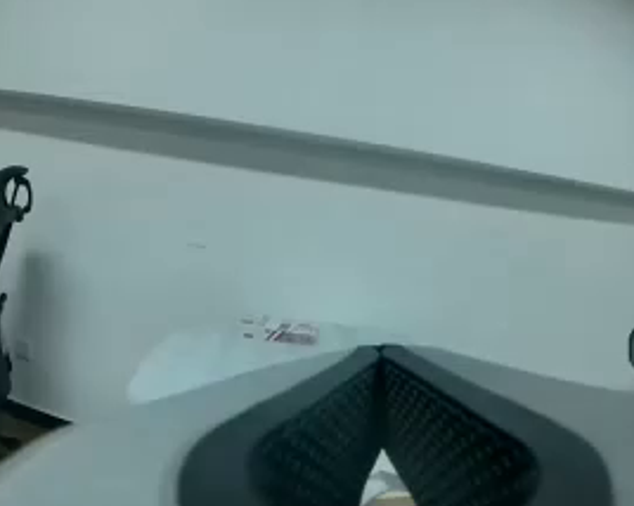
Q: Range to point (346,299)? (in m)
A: 1.514m.
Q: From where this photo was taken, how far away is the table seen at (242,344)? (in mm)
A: 1116mm.
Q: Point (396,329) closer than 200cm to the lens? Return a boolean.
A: True
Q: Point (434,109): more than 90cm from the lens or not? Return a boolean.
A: True
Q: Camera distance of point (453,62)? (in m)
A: 1.318m.
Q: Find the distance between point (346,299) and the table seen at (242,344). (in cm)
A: 53.7cm.
